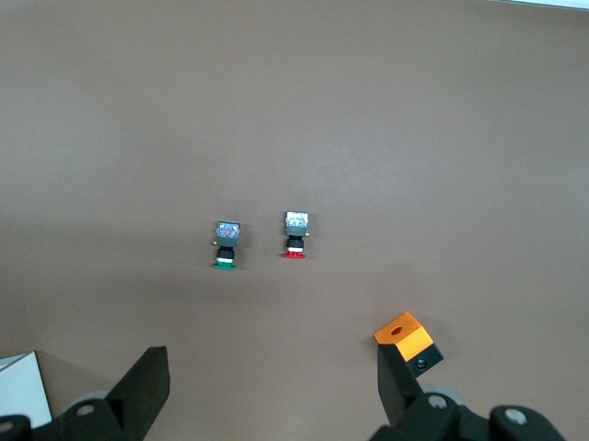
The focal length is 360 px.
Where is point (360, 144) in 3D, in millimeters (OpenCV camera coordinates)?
(107, -131, 602)

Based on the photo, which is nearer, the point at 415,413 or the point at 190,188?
the point at 415,413

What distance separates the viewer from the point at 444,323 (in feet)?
2.054

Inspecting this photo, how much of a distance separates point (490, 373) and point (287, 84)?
62.2 centimetres

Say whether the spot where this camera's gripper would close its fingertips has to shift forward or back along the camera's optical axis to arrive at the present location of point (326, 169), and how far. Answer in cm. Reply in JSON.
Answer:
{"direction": "forward", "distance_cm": 44.0}

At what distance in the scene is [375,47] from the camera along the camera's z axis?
1.938 ft

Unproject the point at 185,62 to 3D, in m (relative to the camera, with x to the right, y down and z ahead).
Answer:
(-0.184, -0.264, 0.586)

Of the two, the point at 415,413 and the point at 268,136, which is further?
the point at 268,136

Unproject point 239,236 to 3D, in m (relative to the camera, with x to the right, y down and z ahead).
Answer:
(-0.097, 0.025, 0.609)

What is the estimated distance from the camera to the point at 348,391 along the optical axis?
24.86 inches

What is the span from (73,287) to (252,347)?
0.326 meters

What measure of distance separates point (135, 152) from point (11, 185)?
0.216m

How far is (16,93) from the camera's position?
583 millimetres

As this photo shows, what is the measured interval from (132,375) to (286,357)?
0.535 metres

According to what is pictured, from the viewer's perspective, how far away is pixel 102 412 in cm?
10.2

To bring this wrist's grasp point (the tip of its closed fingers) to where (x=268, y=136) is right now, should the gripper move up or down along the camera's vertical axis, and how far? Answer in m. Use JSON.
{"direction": "up", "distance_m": 0.203}

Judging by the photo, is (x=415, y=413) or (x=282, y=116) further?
(x=282, y=116)

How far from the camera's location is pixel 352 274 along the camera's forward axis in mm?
617

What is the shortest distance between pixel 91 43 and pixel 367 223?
54.8 cm

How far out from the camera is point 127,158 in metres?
0.595

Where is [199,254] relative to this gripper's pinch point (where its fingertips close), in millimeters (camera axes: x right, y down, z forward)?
(-156, -3, 445)

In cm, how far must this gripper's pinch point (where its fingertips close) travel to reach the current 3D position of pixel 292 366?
50.2

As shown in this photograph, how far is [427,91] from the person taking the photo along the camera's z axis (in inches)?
23.52

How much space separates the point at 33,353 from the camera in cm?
60.5

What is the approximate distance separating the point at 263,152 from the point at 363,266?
0.849 feet
